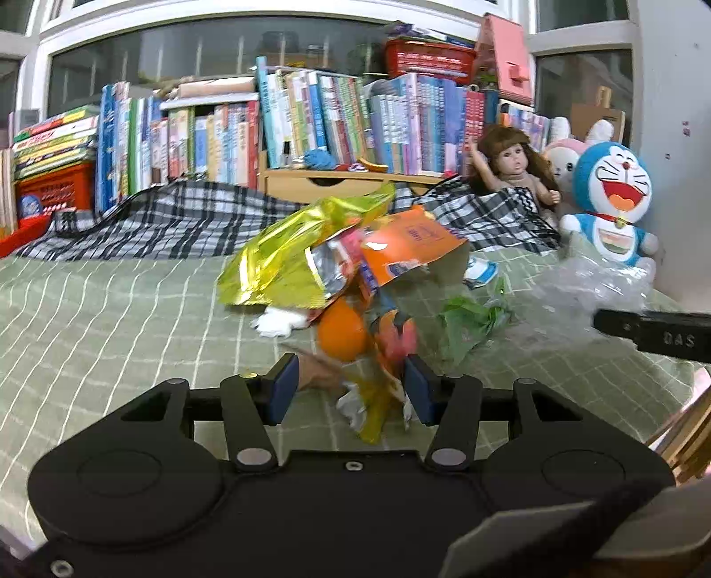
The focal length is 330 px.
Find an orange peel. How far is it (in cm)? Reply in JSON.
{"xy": [342, 331], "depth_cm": 24.0}
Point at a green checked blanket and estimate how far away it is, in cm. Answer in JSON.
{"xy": [111, 320], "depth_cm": 24.3}
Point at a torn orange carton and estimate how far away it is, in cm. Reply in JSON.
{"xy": [408, 249], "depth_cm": 27.8}
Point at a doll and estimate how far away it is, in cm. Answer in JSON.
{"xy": [515, 169], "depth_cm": 57.9}
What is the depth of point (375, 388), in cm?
20.4
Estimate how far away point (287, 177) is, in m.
0.620
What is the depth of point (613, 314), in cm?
17.7
